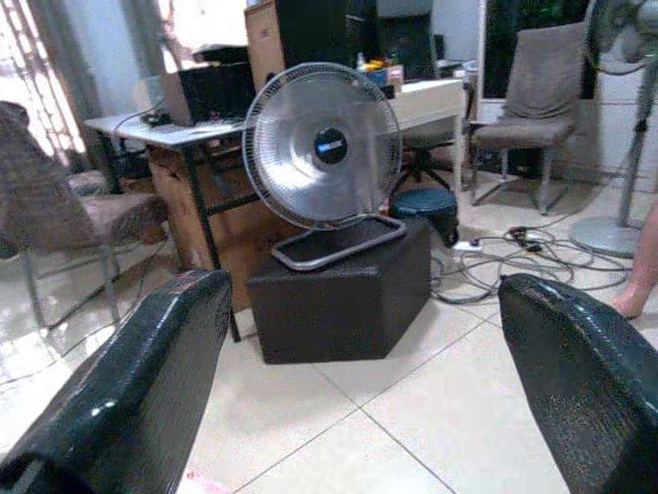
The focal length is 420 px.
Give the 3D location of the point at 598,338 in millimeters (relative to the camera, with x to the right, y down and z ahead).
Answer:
(44, 15, 69)

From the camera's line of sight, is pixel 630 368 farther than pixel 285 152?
No

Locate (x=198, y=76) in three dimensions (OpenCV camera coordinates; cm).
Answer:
(-38.8, -49.9, 122.2)

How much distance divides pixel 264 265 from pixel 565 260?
42.13 inches

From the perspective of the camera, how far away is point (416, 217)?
4.444ft

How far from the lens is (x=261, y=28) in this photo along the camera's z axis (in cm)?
116.8

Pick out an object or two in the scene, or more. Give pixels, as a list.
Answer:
- worktop (411, 95)

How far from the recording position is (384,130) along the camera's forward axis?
3.722 feet

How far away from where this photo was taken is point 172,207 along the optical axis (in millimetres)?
1507

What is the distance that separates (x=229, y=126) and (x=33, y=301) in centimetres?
101.2

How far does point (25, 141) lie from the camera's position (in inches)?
44.23

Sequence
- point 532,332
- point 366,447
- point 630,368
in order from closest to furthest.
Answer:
point 630,368
point 532,332
point 366,447

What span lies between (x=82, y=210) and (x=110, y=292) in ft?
0.98

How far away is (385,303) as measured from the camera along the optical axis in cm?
109.0

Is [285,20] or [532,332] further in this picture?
[285,20]

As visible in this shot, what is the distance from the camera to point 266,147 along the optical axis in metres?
1.04

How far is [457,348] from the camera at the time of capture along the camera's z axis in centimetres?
116.3

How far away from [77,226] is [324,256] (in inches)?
31.26
